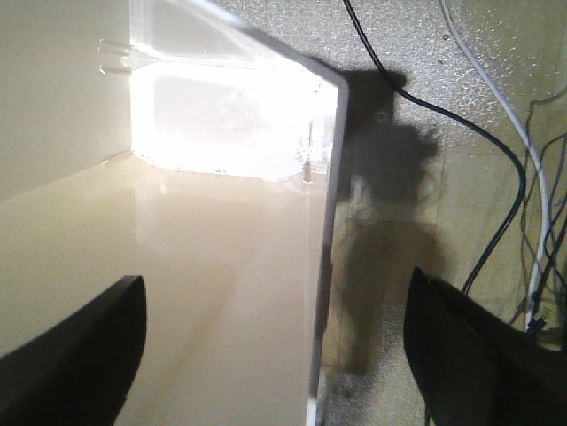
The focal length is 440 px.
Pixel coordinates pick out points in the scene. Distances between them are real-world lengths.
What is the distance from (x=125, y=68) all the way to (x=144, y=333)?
22.24 inches

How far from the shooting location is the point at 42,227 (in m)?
0.394

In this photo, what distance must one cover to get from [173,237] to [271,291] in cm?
13.7

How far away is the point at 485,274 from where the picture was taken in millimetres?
681

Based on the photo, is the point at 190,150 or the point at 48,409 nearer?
the point at 48,409

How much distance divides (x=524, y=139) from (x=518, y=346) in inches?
24.54

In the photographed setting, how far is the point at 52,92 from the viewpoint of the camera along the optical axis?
445 mm

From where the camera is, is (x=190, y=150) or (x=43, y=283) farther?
(x=190, y=150)

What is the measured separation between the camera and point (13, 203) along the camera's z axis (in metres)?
0.414

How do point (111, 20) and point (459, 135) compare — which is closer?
point (111, 20)

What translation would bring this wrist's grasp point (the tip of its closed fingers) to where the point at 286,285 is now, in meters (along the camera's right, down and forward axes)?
(0.003, 0.037, 0.221)

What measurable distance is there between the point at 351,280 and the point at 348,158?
0.651 ft

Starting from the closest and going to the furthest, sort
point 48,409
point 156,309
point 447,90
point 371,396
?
1. point 48,409
2. point 156,309
3. point 447,90
4. point 371,396

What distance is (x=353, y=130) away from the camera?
2.095 feet

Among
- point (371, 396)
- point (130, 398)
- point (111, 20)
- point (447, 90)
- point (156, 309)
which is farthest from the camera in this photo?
point (371, 396)

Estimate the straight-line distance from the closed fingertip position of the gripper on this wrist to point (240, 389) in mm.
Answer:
139

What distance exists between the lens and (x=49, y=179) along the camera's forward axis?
18.30 inches

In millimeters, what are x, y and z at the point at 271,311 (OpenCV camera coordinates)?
(-8, 80, 312)

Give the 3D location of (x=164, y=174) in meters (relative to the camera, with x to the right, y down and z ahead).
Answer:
(-0.168, -0.034, 0.624)

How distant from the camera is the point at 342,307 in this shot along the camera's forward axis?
2.340 feet

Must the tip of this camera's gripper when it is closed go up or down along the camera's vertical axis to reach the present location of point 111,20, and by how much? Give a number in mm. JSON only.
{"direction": "up", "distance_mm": 241}

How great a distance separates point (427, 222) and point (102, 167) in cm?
46.8

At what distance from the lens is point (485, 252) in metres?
0.665

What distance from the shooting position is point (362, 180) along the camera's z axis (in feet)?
2.152

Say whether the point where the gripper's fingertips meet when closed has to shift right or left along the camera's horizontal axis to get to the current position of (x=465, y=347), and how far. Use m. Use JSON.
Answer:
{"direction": "right", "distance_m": 0.037}

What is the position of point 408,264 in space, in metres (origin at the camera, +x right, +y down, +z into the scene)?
(0.197, 0.104, 0.691)

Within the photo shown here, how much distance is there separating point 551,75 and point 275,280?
50.8 cm
